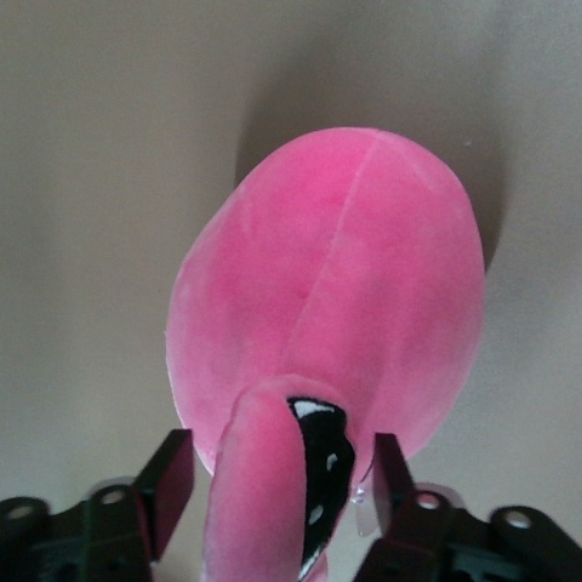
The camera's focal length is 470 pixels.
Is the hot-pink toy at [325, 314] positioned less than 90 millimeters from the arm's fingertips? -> Yes
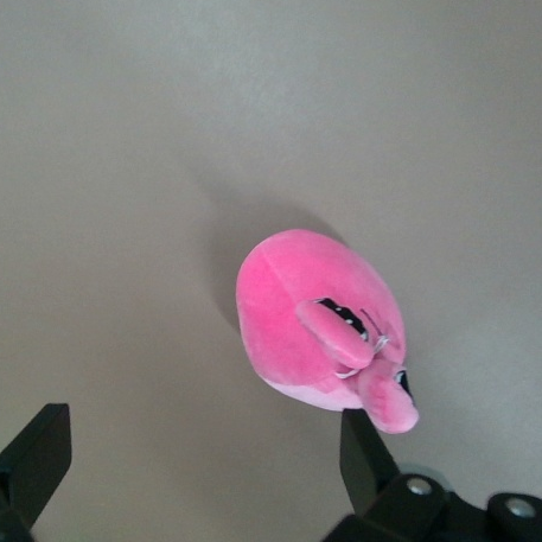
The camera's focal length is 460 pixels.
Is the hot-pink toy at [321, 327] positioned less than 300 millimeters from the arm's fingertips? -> Yes
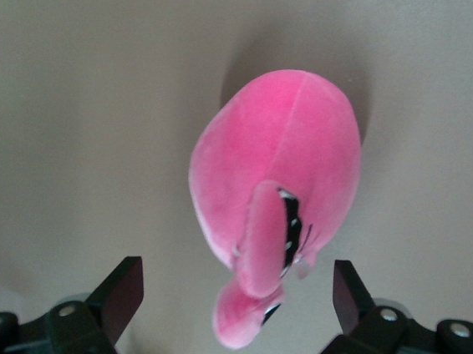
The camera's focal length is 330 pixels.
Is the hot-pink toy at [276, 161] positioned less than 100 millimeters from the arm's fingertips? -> Yes
